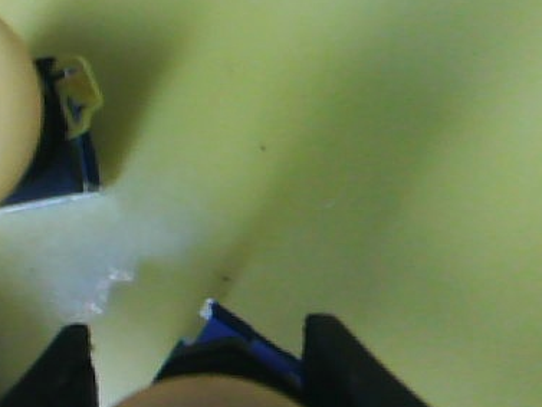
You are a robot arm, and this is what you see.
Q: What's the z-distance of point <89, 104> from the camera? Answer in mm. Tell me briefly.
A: From the viewpoint of this photo, point <89, 104> is 149 mm away.
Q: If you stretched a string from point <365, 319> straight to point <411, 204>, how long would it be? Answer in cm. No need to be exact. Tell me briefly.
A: A straight line from point <365, 319> to point <411, 204> would be 3 cm long.
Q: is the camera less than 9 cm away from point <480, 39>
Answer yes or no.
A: no
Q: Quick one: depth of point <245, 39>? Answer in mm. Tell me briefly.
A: From the lens, point <245, 39> is about 178 mm away.
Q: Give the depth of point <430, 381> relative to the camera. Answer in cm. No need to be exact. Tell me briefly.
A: Point <430, 381> has a depth from the camera of 18 cm.
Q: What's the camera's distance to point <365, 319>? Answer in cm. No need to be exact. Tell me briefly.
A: In camera coordinates, point <365, 319> has a depth of 18 cm.
